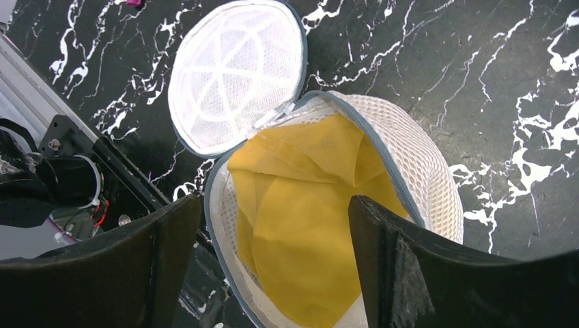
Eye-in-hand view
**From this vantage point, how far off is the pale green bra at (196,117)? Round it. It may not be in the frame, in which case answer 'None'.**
None

**Report the point-to-point distance between the bag at (424,171) and the point at (156,225). No need to be exact. It may not be in the frame, in which case answer 'None'.**
123 millimeters

**Now determine: the point at (78,308) or the point at (241,149), which is farther from the camera?**
the point at (241,149)

